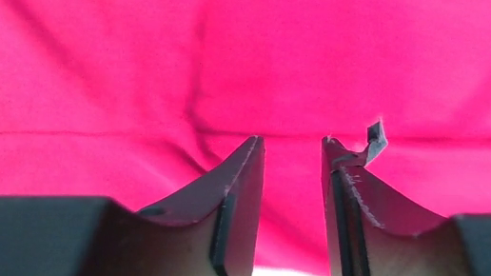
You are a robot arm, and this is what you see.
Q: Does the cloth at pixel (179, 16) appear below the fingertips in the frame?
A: No.
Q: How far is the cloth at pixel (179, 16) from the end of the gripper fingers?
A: About 4.3 inches.
